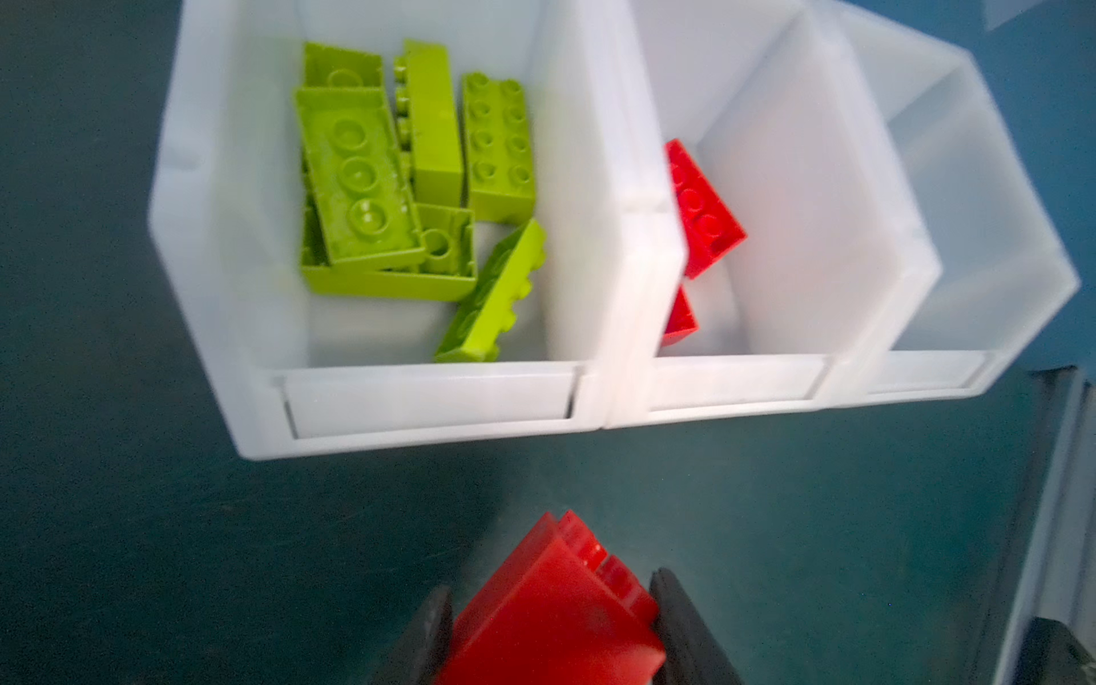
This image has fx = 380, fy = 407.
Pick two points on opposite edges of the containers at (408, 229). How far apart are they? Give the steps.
Physical span ≈ 12.0 cm
Edge pixels: (150, 229), (651, 229)
Span in pixels = 651 − 150 = 501 px
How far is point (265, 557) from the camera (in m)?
0.132
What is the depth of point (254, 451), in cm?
10.8
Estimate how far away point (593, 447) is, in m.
0.176
